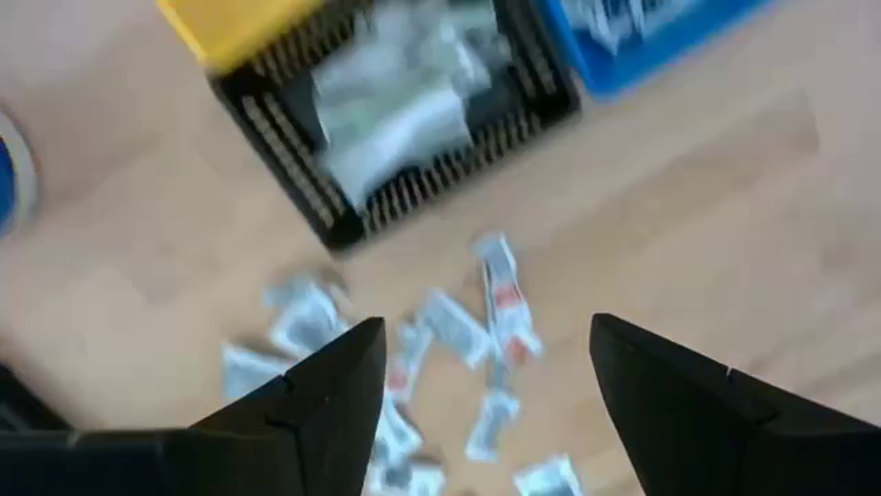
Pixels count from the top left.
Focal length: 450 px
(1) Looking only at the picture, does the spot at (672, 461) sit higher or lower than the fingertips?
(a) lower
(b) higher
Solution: (a)
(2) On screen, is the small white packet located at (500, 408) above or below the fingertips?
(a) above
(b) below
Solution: (b)
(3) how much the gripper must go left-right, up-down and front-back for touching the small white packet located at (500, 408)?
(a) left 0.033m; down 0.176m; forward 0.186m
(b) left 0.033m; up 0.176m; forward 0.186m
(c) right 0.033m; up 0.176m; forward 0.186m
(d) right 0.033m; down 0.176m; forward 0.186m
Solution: (d)
